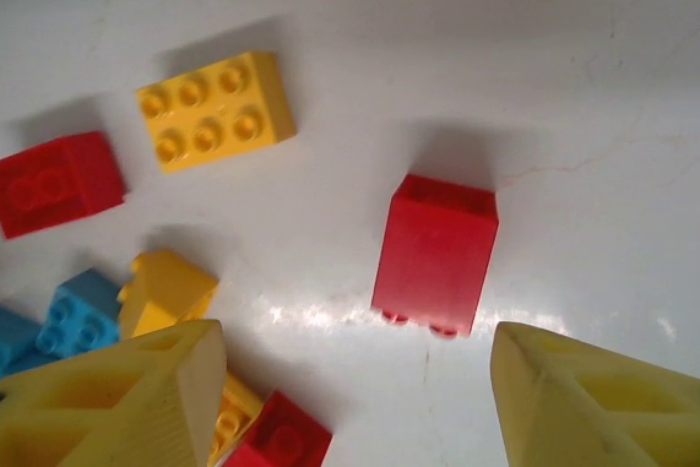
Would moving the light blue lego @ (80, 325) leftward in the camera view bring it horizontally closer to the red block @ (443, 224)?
No.
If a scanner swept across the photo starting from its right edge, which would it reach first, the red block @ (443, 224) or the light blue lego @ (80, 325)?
The red block.
